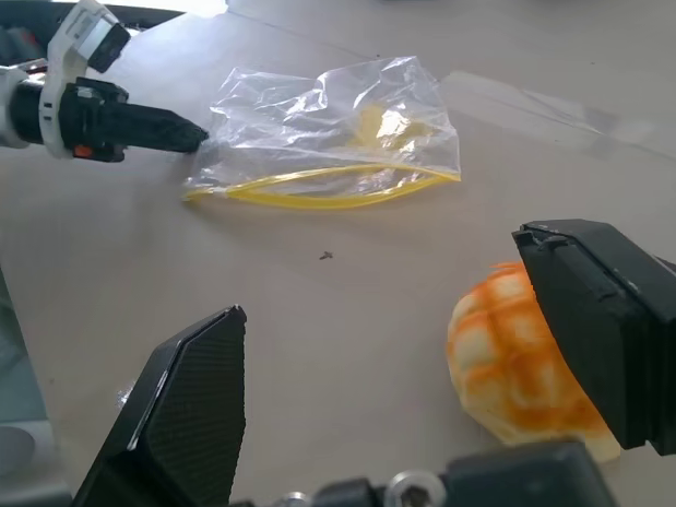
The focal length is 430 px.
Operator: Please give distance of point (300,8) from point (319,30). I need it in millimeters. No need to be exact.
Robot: 80 millimetres
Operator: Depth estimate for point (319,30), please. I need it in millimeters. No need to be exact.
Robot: 539 millimetres
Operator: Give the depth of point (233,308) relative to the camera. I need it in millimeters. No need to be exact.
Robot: 104 millimetres
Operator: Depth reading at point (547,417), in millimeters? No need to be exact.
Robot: 156 millimetres
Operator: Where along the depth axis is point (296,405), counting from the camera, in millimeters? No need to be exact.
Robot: 221 millimetres
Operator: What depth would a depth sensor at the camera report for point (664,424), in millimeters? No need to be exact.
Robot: 64 millimetres
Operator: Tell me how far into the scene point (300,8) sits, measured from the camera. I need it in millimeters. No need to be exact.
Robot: 588 millimetres
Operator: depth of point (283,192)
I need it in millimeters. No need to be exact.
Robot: 322 millimetres
